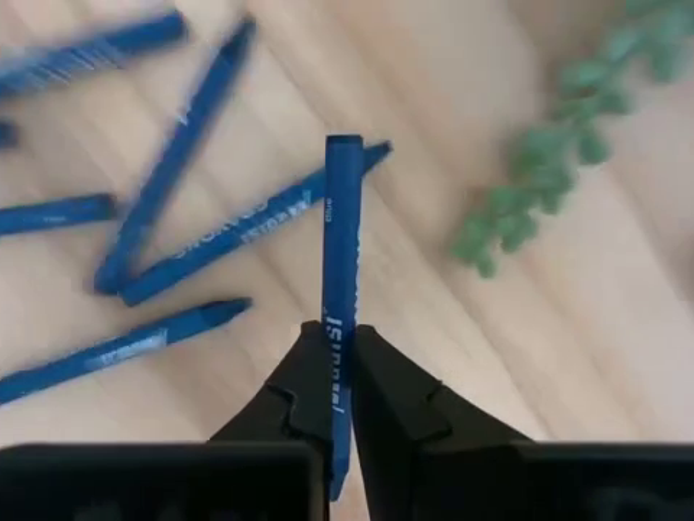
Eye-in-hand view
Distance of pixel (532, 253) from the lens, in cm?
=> 14.0 cm
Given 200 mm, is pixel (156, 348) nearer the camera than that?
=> yes
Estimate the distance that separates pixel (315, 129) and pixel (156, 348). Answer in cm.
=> 7.6 cm
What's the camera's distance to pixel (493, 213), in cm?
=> 13.3 cm
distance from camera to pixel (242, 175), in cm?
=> 12.7 cm
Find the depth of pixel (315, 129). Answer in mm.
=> 128 mm
